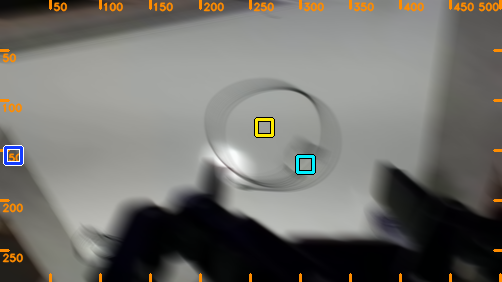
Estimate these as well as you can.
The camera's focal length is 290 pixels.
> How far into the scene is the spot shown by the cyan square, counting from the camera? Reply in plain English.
The range from the camera to the spot shown by the cyan square is 60.7 cm.
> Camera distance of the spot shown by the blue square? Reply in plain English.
By my estimate, the spot shown by the blue square is 67.5 cm from the camera.
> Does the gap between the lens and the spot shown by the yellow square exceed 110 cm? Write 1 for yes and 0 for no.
0
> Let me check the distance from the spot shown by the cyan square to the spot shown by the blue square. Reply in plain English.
The real-world distance between the spot shown by the cyan square and the spot shown by the blue square is approximately 67.8 cm.
